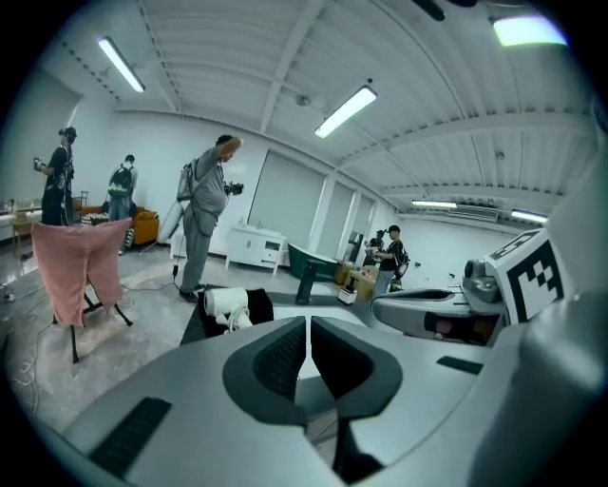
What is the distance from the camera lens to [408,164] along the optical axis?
2224 millimetres

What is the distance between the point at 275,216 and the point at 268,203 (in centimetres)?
32.4

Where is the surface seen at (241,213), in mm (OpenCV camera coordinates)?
(-1325, -646, 2758)

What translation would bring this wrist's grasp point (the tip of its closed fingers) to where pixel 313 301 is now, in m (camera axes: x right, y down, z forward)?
(0.021, 0.201, 0.518)

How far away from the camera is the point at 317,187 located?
3.36 meters

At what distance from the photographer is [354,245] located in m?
4.14

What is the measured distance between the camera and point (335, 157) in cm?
299.2

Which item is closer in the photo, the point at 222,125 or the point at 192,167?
the point at 192,167

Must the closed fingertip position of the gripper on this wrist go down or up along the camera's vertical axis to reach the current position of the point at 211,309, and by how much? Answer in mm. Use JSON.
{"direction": "down", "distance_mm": 117}

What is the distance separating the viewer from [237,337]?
0.247 ft

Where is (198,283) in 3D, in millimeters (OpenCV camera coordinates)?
(-1145, 411, 1281)

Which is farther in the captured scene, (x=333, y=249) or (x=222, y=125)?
(x=333, y=249)

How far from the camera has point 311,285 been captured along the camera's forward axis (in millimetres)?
592

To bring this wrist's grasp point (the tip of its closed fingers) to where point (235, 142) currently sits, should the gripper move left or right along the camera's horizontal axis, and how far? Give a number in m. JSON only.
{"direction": "left", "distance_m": 0.588}

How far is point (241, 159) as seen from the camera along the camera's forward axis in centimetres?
252.1

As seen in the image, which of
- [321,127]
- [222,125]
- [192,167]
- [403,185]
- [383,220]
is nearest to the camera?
[192,167]

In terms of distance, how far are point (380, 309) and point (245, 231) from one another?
2.54 metres

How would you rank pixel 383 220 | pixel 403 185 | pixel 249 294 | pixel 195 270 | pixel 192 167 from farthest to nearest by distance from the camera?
pixel 383 220, pixel 403 185, pixel 195 270, pixel 192 167, pixel 249 294

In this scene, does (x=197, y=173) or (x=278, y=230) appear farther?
(x=278, y=230)

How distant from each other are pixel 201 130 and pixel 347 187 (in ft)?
11.93

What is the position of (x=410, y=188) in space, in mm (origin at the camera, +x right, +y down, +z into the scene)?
(2551, -1380, 2936)

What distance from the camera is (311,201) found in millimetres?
3358

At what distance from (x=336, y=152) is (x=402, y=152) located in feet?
4.42

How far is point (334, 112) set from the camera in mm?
1366

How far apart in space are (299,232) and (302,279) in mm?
2837

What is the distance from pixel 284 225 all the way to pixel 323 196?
118.9cm

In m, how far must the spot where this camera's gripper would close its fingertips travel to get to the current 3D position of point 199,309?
0.42
